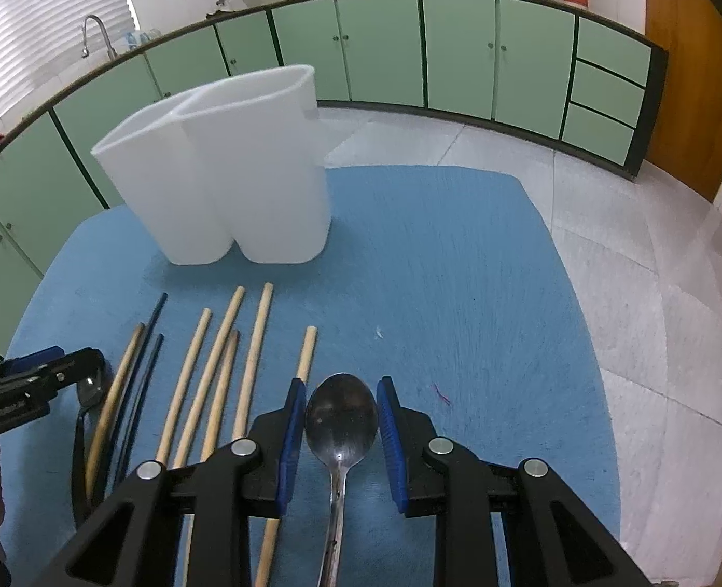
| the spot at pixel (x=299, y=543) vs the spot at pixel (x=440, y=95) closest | spot at pixel (x=299, y=543) |
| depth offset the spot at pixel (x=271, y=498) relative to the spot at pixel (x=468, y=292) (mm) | -132 |
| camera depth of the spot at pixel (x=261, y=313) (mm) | 190 |
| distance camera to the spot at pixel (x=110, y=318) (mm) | 205 |
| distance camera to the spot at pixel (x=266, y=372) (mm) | 169 |
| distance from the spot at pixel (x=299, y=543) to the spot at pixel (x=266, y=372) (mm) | 95 |
